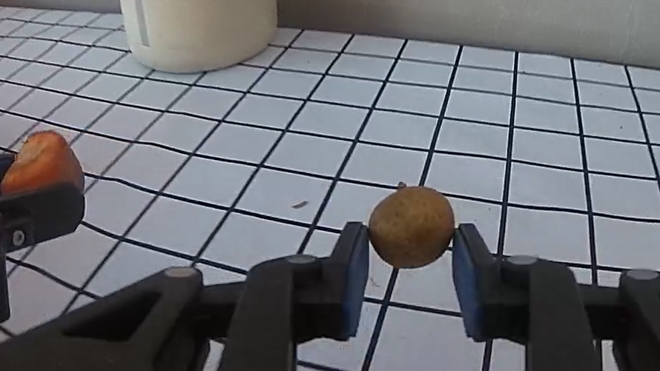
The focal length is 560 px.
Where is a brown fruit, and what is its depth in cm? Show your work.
Position in the image: (414, 223)
Edges: (389, 195), (435, 259)
Size in pixels = √((435 - 389)² + (259 - 195)²) = 79 px
True size ≈ 2.1 cm
Distance from the camera = focal length · true size / size in pixels = 560 · 2.1 / 79 = 14.9 cm
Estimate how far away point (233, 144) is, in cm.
34.3
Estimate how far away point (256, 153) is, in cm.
33.6
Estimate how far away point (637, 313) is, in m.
0.078
